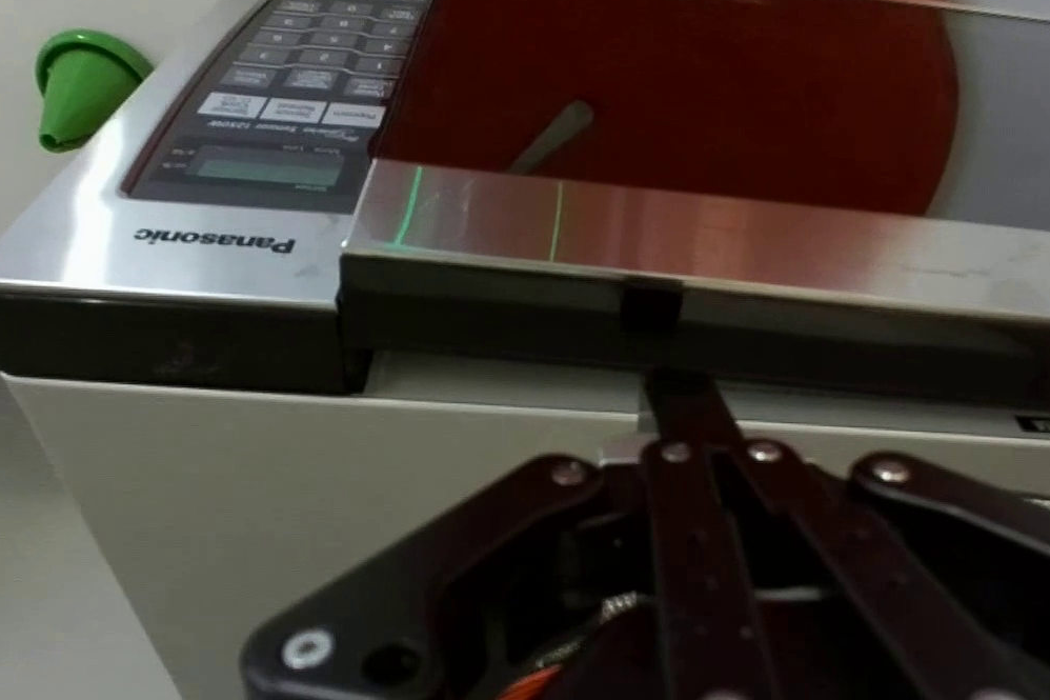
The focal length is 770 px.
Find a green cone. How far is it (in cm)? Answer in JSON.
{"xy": [84, 91], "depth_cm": 42.9}
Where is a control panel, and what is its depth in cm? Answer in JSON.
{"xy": [304, 80], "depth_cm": 26.9}
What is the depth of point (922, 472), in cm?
11.9
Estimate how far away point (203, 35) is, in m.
0.290
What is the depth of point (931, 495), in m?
0.114
